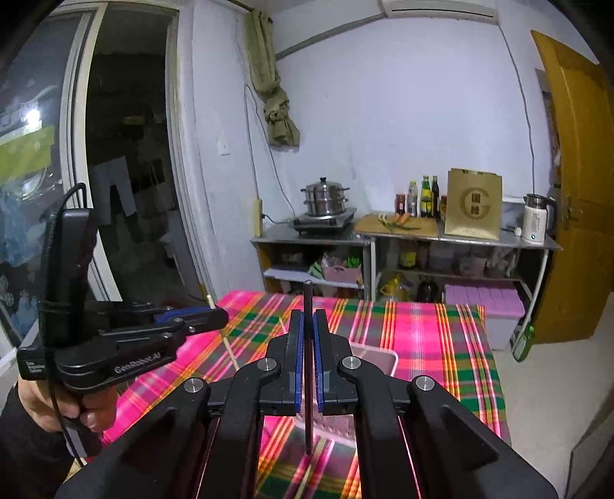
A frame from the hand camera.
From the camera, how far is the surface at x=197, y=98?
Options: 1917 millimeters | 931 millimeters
931 millimeters
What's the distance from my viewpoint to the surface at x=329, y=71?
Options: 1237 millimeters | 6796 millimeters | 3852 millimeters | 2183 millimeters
1237 millimeters
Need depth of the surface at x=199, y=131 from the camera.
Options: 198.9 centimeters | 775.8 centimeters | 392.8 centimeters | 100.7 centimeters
100.7 centimeters
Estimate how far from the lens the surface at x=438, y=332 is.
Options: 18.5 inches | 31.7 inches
18.5 inches
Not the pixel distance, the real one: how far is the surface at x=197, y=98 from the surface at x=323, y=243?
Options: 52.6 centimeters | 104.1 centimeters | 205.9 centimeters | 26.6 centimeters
104.1 centimeters
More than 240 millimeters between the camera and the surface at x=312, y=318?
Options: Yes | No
No
